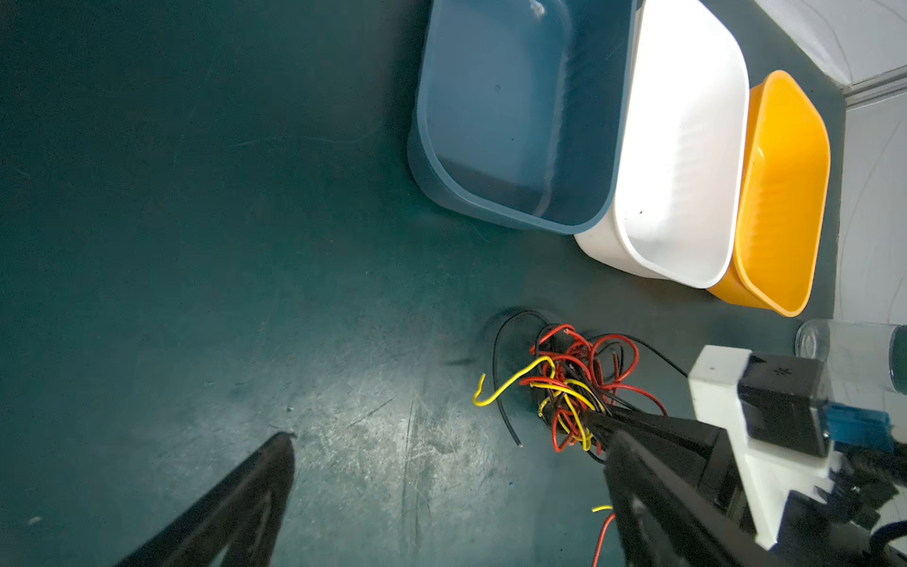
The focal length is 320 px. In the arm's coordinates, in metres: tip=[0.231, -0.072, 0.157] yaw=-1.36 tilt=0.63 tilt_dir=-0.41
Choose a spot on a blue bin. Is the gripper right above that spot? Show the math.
Blue bin: at (524, 79)
Where the gripper would land: (361, 354)
Offset right in the image ≈ 0.142 m
Offset up in the image ≈ 0.224 m
Image right, in the arm's axes = (cos(yaw), sin(yaw)) = (cos(-1.36), sin(-1.36)) = (0.209, -0.978)
Image up, in the arm's axes = (-sin(yaw), cos(yaw)) = (0.978, 0.209)
Move = offset right × image right + offset up × image up = 0.142 × (0.209, -0.978) + 0.224 × (0.978, 0.209) = (0.249, -0.092) m
Goal = tip + move = (0.231, -0.072) + (0.249, -0.092) = (0.480, -0.164) m
Length of the move = √(0.249² + (-0.092)²) = 0.265 m
Lined up (within 0.02 m)? 0.265 ≥ 0.02, so no
